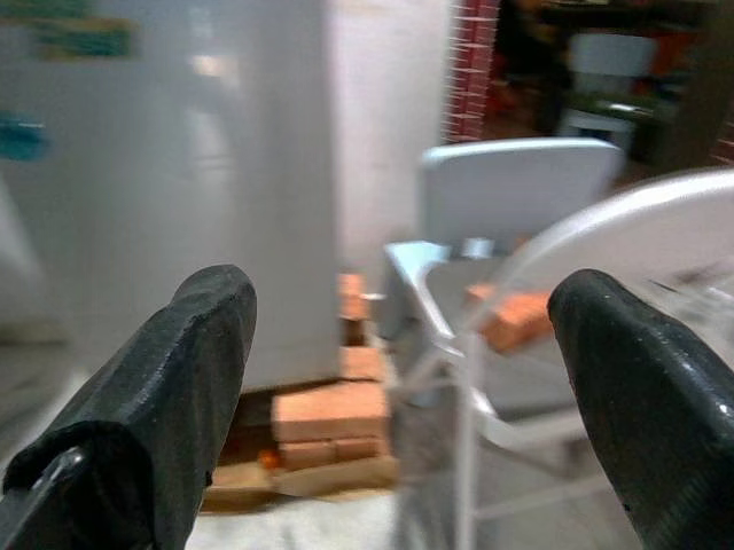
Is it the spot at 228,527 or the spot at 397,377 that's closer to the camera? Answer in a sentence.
The closer one is the spot at 228,527.

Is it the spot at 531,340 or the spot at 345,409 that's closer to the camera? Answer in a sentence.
The closer one is the spot at 531,340.

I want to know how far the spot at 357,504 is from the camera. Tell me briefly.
Estimated at 33.5 in.

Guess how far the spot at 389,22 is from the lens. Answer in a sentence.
The camera is 35.4 in from the spot at 389,22.

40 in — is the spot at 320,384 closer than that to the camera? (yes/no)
yes

